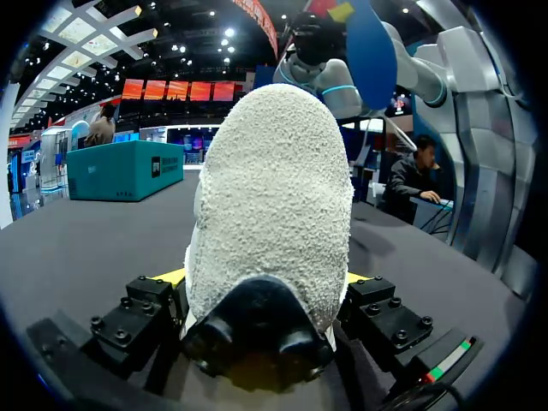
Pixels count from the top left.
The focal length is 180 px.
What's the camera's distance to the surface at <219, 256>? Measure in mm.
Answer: 55 millimetres
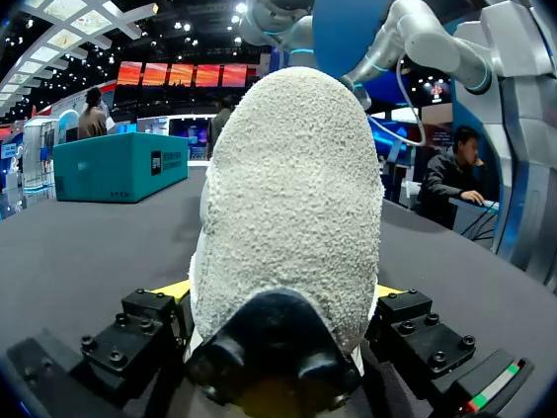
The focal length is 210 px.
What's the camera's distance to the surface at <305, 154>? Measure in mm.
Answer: 65 millimetres
